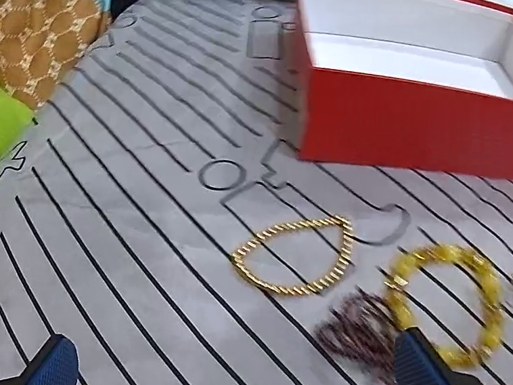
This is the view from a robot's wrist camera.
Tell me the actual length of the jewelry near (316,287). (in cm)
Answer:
6
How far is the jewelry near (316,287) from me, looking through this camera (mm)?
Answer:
200
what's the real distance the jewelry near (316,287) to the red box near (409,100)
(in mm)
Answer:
113
